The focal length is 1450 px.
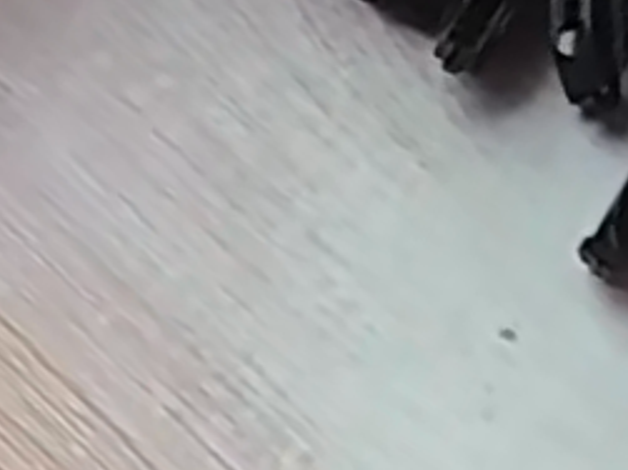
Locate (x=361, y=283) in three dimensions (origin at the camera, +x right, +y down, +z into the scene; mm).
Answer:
(14, 14, 422)

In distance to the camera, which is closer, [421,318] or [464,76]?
[421,318]

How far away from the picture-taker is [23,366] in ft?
1.301

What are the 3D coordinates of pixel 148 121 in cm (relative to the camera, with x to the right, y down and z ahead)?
(-5.1, -3.5, 44.8)

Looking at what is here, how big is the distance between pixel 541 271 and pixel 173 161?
11.5 cm

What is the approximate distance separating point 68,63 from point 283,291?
107 millimetres

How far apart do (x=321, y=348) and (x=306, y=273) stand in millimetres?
24

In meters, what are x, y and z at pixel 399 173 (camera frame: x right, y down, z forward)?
(0.026, -0.019, 0.443)

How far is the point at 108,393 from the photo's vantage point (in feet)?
1.297

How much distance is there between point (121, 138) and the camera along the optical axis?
0.445 metres

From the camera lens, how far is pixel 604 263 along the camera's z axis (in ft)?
1.381

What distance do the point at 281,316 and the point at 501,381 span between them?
0.064 m

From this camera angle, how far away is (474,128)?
0.454 metres

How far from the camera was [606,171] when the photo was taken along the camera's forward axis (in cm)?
44.8

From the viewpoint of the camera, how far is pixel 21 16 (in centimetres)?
46.8

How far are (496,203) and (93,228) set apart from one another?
4.75 inches

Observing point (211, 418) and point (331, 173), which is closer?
point (211, 418)

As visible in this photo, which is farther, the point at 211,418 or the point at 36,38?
the point at 36,38

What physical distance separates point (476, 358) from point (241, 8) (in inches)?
5.73

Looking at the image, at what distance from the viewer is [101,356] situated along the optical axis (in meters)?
0.401

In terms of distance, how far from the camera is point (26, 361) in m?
0.397
